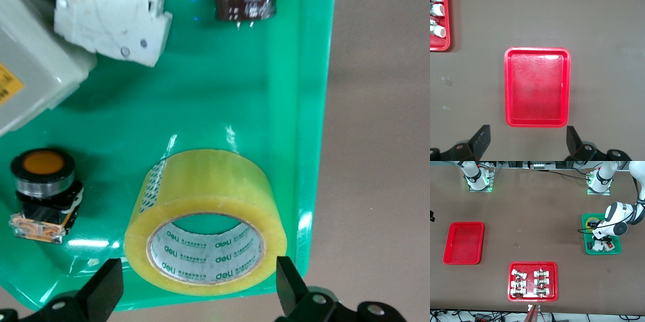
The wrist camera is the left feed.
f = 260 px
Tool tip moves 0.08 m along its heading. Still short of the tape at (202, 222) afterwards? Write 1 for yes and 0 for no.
0
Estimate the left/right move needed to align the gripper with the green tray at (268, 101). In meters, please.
0.043 m right
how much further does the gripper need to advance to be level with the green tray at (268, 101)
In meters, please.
0.006 m
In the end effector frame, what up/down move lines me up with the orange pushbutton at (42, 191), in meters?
0.046 m up
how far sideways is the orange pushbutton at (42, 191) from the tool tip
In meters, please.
0.096 m left
